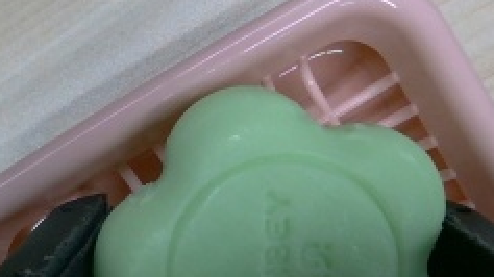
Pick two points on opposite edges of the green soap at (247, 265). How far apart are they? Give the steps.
Physical size ≈ 5.5 cm
Opposite edges: (96, 265), (426, 265)
Size in the image = 426 - 96 = 330 px
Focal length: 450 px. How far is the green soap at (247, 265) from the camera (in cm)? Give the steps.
Depth = focal length × physical size / size in the image = 450 × 5.5 / 330 = 7.5 cm
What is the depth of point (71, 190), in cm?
9.9
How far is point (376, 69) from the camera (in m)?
0.11
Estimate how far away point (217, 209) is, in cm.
7.0
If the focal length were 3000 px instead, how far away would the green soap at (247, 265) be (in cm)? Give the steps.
Depth = focal length × physical size / size in the image = 3000 × 5.5 / 330 = 50.0 cm
